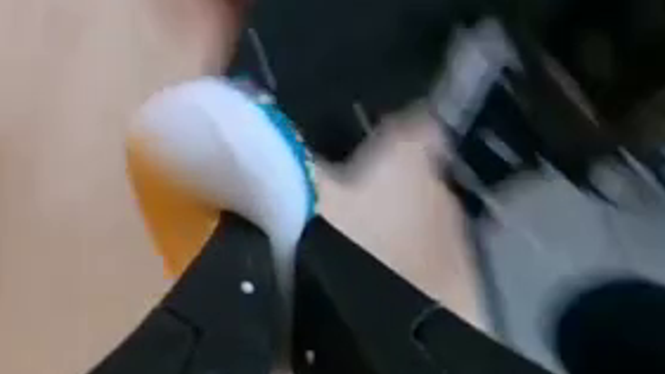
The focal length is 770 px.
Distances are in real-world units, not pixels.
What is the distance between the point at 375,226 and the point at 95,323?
0.208m

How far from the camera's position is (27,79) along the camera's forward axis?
0.826 feet

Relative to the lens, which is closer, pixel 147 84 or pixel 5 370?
pixel 5 370

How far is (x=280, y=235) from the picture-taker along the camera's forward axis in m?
0.099

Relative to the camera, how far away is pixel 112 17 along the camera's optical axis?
1.025 ft

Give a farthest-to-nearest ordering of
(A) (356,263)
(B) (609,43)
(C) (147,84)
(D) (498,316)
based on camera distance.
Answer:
(D) (498,316) > (C) (147,84) > (B) (609,43) > (A) (356,263)

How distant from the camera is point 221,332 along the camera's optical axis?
7.0cm

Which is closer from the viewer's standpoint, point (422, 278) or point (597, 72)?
point (597, 72)

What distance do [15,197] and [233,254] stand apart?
0.158 m

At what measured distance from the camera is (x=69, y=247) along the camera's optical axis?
23.1cm

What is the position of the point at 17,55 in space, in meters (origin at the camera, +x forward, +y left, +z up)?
(0.254, 0.110, 0.046)

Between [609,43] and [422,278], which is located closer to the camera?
[609,43]

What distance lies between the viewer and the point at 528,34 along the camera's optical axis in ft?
0.618

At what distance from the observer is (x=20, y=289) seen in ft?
0.682

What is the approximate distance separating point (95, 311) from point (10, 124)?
0.067m

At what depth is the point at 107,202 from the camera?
254 millimetres

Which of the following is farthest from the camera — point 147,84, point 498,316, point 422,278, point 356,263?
point 498,316

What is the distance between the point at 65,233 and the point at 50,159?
2.7 cm

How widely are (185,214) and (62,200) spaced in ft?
0.481

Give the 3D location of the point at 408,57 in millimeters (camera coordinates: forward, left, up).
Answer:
(163, -15, 27)

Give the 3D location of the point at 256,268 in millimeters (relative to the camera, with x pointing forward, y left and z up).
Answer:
(86, 9, -9)

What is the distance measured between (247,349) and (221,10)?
349 mm

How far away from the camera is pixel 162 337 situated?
0.225ft
